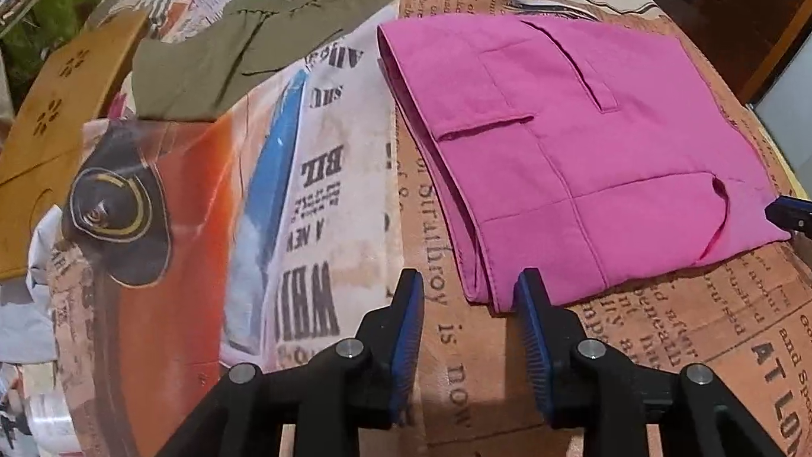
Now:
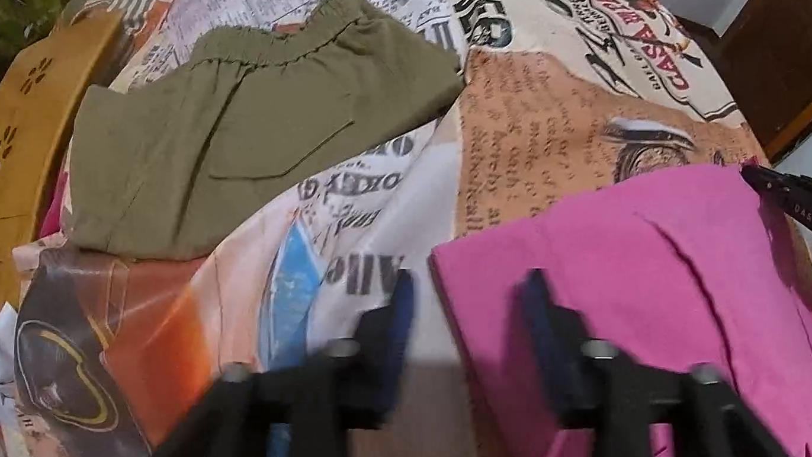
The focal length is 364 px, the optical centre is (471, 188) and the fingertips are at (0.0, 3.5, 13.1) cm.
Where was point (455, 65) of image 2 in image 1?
out of view
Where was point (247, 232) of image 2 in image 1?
[268, 84]
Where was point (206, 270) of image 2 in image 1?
[238, 106]
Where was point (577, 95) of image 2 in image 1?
out of view
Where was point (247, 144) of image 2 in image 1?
[268, 55]
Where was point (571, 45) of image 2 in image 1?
out of view
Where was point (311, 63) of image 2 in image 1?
[311, 8]
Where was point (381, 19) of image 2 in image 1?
out of view
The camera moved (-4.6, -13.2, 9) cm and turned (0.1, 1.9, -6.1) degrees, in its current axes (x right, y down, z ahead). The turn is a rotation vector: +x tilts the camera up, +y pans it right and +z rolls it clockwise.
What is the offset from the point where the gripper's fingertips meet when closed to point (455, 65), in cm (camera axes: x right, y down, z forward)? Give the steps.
Match in image 1: out of view, so can't triangulate
Depth ≈ 22.7 cm
Right of the camera ≈ -1.0 cm
Down from the camera ≈ -8.0 cm
Offset = (right, down, depth) - fingertips = (-1.0, -8.0, 22.7) - (0.0, 3.5, 13.1) = (-1.0, -11.5, 9.6) cm
Between the fingers? no
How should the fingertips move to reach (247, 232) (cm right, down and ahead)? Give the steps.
Match in image 1: (268, 84)
Lens distortion: too large to triangulate
Depth ≈ 17.5 cm
Right of the camera ≈ -12.5 cm
Down from the camera ≈ 2.5 cm
Offset = (right, down, depth) - fingertips = (-12.5, 2.5, 17.5) - (0.0, 3.5, 13.1) = (-12.5, -1.0, 4.4) cm
Between the fingers? no
